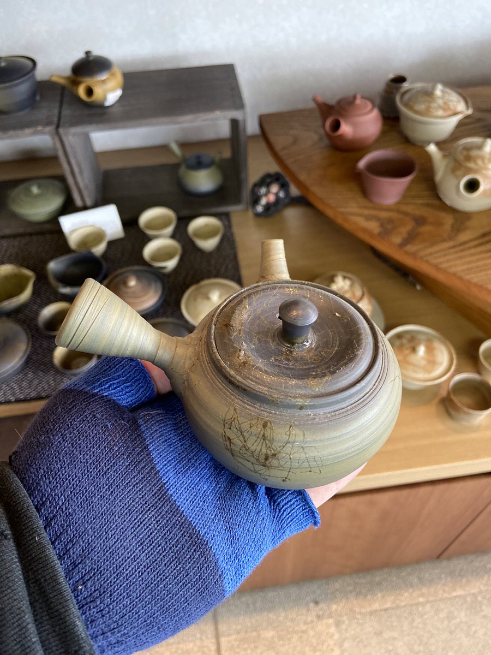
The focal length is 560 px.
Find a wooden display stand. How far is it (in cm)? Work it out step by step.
Position in the image: (153, 111)
Edges: (69, 162), (244, 118)
Size in pixels = √((244 − 69)² + (162 − 118)²) = 180 px
Physical size ≈ 31.9 cm
Distance from the camera = focal length × physical size ÷ size in pixels = 560 × 31.9 ÷ 180 = 99.2 cm
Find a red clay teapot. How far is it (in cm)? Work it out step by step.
Position in the image: (350, 121)
Edges: (312, 99), (379, 132)
Size in pixels = √((379 − 312)² + (132 − 99)²) = 75 px
Physical size ≈ 12.4 cm
Distance from the camera = focal length × physical size ÷ size in pixels = 560 × 12.4 ÷ 75 = 92.6 cm
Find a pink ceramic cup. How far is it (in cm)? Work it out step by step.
Position in the image: (385, 174)
Edges: (363, 189), (412, 158)
Size in pixels = √((412 − 363)² + (189 − 158)²) = 58 px
Physical size ≈ 9.2 cm
Distance from the camera = focal length × physical size ÷ size in pixels = 560 × 9.2 ÷ 58 = 88.8 cm
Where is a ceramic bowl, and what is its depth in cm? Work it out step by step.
Position in the image: (421, 356)
Edges: (396, 327), (444, 380)
Size in pixels = √((444 − 396)² + (380 − 327)²) = 72 px
Physical size ≈ 10.4 cm
Distance from the camera = focal length × physical size ÷ size in pixels = 560 × 10.4 ÷ 72 = 80.9 cm
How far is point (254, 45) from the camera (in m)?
1.093
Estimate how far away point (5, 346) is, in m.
0.859
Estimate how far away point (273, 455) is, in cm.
54.7
